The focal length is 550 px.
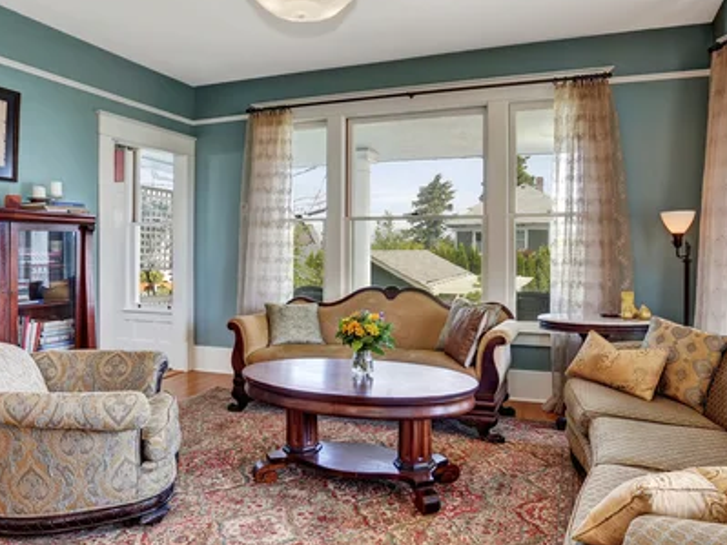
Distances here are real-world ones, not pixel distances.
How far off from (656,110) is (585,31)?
2.67 ft

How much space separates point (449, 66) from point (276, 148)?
1756 millimetres

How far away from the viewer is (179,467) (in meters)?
3.14

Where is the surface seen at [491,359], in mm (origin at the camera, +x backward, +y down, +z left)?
(-3616, 570, -839)

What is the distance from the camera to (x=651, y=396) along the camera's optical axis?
282cm

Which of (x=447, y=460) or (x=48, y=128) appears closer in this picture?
(x=447, y=460)

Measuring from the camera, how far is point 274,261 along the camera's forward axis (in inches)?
205

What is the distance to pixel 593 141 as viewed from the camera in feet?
13.6

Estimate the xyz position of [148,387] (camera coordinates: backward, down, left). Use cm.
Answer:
(-289, 59, 110)

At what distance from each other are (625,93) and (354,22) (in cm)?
217

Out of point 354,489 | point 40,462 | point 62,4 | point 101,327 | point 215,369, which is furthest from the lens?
point 215,369

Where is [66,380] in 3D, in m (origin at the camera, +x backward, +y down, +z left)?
(-2.90, 0.55, 1.52)

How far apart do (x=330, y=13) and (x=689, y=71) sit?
9.64 ft

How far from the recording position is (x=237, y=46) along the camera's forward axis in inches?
177

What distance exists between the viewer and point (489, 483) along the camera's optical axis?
287 centimetres

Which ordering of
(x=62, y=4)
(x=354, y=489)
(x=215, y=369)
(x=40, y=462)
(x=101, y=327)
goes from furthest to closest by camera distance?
(x=215, y=369) → (x=101, y=327) → (x=62, y=4) → (x=354, y=489) → (x=40, y=462)

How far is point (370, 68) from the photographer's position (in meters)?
4.93

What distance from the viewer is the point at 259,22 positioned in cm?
400

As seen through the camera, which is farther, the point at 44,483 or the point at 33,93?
the point at 33,93

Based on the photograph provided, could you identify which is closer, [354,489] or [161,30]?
[354,489]

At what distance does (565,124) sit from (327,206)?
223 cm

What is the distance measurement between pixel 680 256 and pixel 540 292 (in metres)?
1.08

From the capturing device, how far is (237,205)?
554 centimetres
